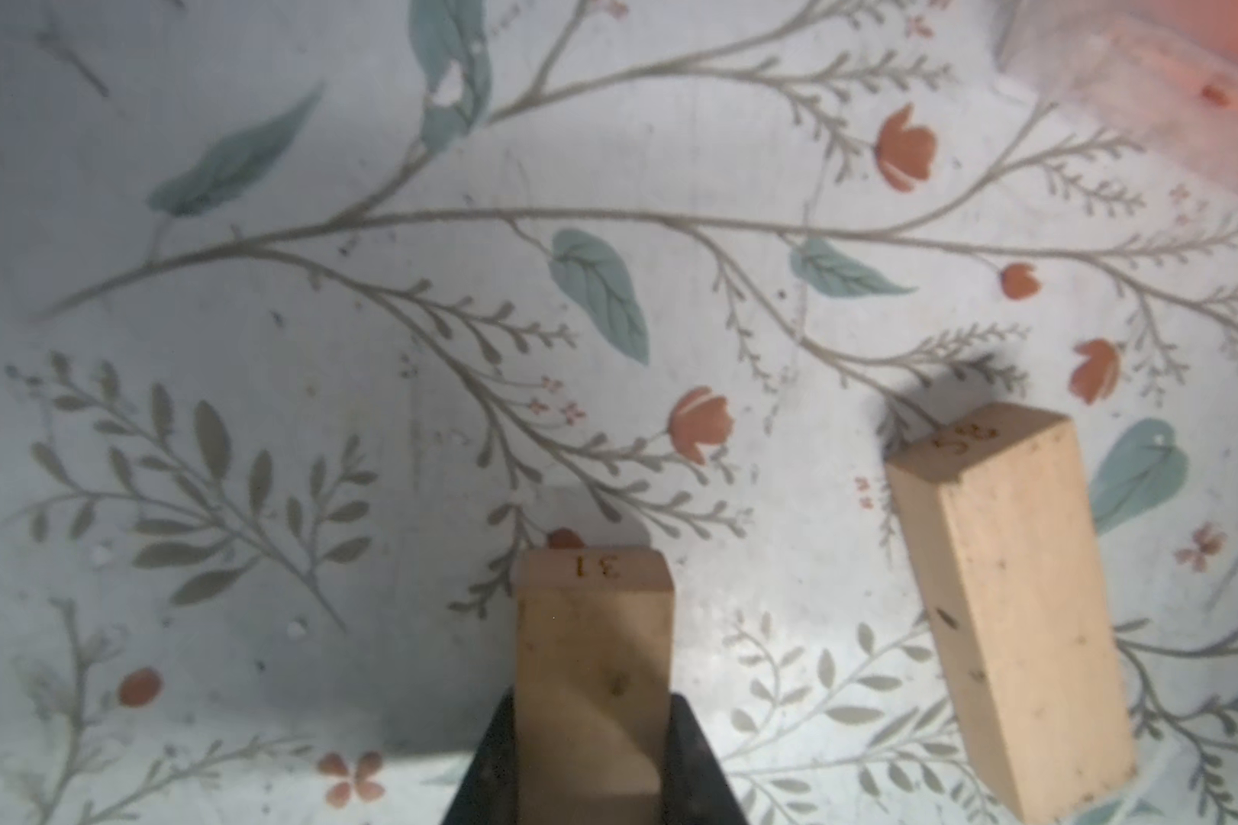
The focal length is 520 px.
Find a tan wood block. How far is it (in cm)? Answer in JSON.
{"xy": [989, 491], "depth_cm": 8.4}
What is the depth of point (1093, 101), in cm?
8.7
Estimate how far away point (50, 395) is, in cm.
7.7
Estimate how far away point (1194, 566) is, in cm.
11.1
